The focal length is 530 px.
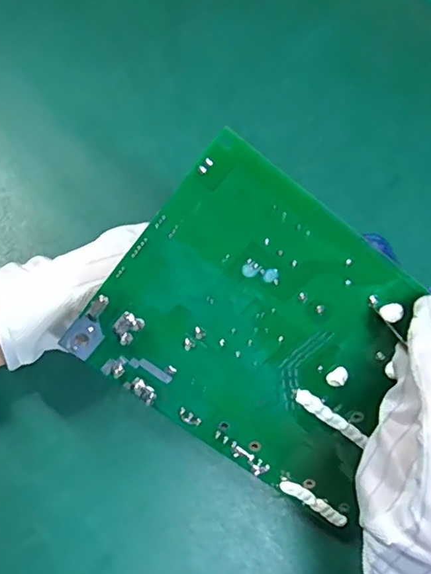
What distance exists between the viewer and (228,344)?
10.25 inches

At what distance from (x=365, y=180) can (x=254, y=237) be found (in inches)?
7.43

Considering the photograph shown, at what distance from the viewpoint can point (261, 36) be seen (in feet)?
1.342

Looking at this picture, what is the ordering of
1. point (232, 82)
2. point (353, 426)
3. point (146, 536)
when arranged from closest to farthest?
point (353, 426) → point (146, 536) → point (232, 82)

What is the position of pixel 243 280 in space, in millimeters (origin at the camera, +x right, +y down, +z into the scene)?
(12, -2, 244)

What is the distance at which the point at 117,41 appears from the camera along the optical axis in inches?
15.69

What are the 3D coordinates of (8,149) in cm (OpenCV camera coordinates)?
(-14.9, -9.9, 37.3)

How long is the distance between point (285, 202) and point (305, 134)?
0.192 m

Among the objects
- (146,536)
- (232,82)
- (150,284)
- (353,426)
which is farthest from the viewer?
(232,82)

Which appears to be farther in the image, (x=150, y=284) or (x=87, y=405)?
(x=87, y=405)

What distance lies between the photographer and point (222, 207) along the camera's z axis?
0.230 metres

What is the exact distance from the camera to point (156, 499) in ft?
1.065

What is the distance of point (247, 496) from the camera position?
1.079 feet

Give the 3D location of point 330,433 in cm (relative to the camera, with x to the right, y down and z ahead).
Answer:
(5.9, 7.7, 28.0)

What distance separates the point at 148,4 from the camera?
1.338 ft

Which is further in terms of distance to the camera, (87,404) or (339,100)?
(339,100)

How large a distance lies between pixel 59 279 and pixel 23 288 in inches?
0.84

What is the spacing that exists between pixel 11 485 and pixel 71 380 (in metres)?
0.073

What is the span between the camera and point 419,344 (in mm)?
223

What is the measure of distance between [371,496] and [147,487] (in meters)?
0.150

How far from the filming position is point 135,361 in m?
0.269

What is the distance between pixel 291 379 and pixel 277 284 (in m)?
0.054

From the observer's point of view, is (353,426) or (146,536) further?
(146,536)
